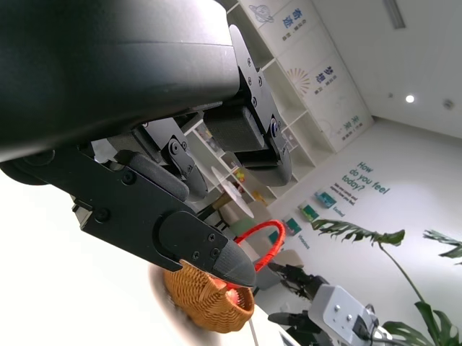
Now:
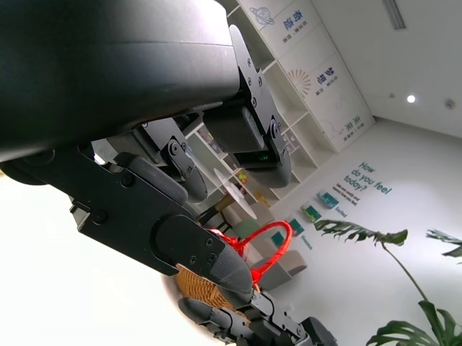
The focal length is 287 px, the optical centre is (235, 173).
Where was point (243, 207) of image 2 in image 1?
[240, 205]
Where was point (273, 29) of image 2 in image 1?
[272, 27]
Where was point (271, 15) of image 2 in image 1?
[271, 13]
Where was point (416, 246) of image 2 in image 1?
[413, 246]
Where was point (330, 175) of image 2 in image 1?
[328, 174]
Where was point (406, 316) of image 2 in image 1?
[401, 316]
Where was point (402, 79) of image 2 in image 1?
[401, 79]
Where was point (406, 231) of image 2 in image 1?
[403, 231]
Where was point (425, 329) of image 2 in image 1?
[421, 330]
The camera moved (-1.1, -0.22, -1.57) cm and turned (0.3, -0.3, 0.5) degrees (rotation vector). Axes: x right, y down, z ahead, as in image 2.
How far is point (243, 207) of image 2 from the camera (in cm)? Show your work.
Match in image 1: (240, 205)
Lens distortion: small
Corrected for the turn = (240, 205) rotated by (-0.3, 0.3, -0.5) degrees = (242, 206)
Parallax in x = 242 − 243 = -1 px, too small to triangulate
Estimated depth ≈ 266.8 cm
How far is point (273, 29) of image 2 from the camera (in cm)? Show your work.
Match in image 1: (272, 27)
Lens distortion: small
Corrected for the turn = (272, 27) rotated by (-0.3, 0.3, -0.5) degrees = (272, 28)
Parallax in x = 272 − 273 = -1 px, too small to triangulate
Estimated depth ≈ 314.0 cm
